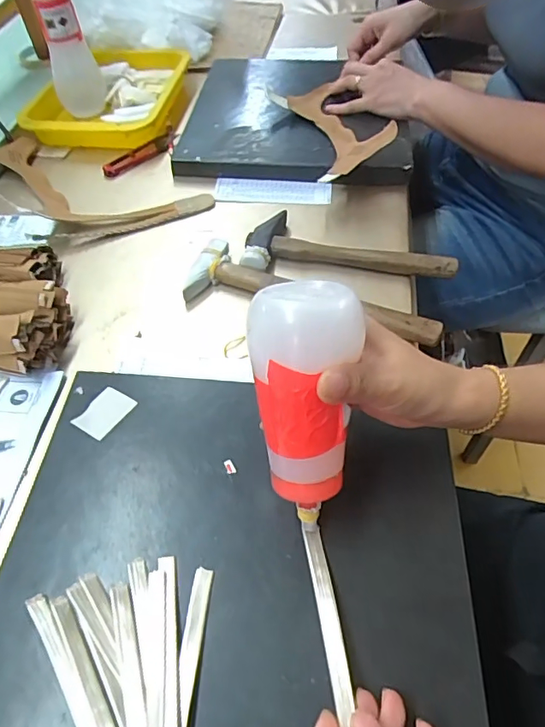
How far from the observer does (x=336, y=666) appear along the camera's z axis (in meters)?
0.273

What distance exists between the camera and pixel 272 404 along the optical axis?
0.276 m

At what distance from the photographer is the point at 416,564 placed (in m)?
0.327

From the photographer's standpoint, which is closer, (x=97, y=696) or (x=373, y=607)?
(x=97, y=696)

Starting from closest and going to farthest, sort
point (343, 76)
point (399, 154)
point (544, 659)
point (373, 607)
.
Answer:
point (373, 607) < point (544, 659) < point (399, 154) < point (343, 76)

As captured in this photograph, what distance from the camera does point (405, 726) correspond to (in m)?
0.254

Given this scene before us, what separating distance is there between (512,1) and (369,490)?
61.9 centimetres

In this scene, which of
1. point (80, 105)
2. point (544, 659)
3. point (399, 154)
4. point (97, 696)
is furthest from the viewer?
point (80, 105)

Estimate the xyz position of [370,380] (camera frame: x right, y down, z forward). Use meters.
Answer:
(0.055, 0.009, 0.280)

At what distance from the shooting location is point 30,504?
0.350m

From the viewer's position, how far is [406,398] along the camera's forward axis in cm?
29.5

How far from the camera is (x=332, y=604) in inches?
11.81

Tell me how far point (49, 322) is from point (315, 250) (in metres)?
0.270

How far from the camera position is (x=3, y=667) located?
292 millimetres

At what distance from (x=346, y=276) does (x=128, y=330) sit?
0.744 ft

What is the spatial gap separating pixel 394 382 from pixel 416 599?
14.1 cm

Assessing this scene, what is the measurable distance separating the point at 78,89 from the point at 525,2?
23.15 inches

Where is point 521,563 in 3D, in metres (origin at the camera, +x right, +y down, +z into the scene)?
(0.216, 0.174, 0.439)

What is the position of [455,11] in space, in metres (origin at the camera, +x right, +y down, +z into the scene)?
(0.249, -0.479, 0.678)

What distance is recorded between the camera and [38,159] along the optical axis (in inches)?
25.58

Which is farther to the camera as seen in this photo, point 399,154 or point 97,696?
point 399,154

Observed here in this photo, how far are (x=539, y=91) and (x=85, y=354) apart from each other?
24.13 inches

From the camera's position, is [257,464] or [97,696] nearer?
[97,696]
